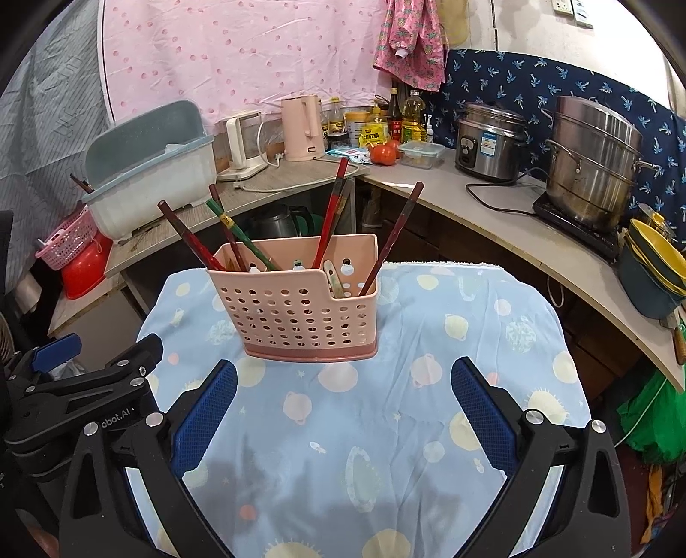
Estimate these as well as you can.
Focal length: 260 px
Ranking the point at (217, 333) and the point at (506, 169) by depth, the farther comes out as the point at (506, 169).
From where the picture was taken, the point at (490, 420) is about 71 mm away.
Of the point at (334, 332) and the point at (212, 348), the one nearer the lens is the point at (334, 332).
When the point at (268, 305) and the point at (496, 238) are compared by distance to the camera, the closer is the point at (268, 305).
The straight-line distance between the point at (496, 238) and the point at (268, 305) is 488 mm.
